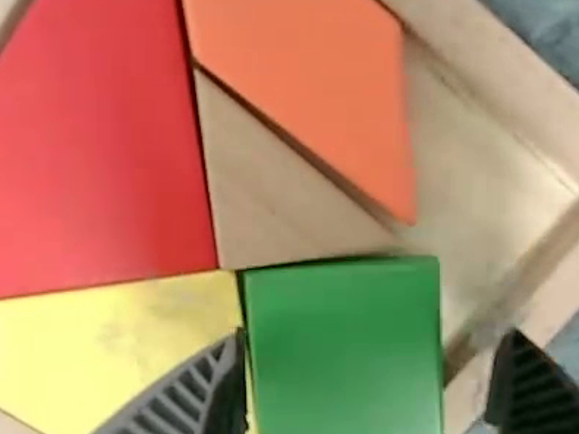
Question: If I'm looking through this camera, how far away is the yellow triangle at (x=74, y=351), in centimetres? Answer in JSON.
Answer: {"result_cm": 12.4}

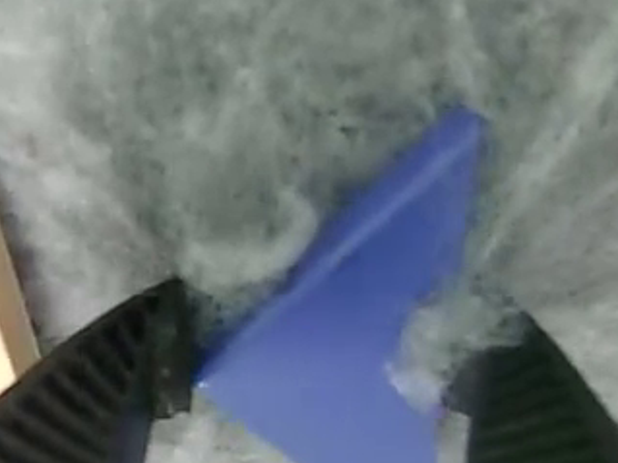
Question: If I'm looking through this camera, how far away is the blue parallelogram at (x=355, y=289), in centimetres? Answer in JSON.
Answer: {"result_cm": 11.2}

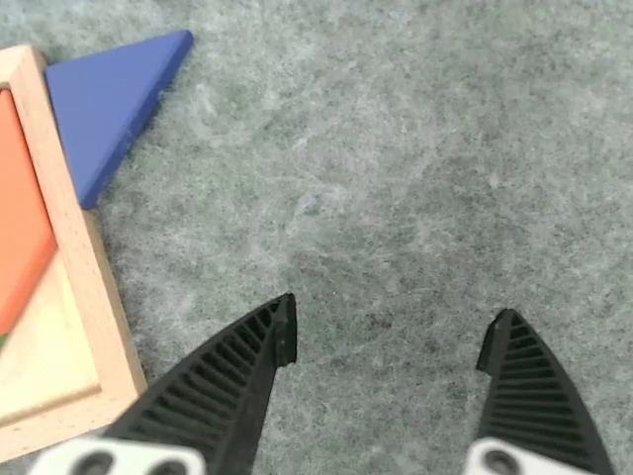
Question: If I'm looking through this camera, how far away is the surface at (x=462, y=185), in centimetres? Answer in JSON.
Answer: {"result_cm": 16.2}

